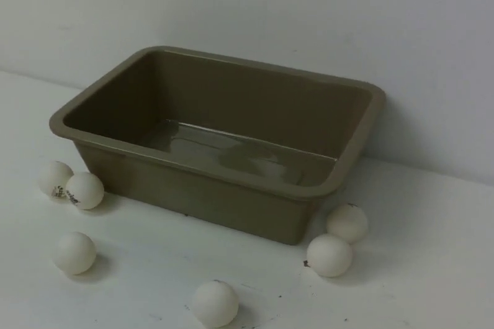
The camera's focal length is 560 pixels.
### The taupe-brown bin near x=220, y=137 vs the white table tennis ball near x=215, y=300: which is smaller in real life?
the white table tennis ball

### To put the white table tennis ball at the taupe-brown bin near x=220, y=137, which way in the frame must it move? Answer with up or down.
up

### Is the taupe-brown bin near x=220, y=137 farther from or closer to the camera than the white table tennis ball? State which.
farther

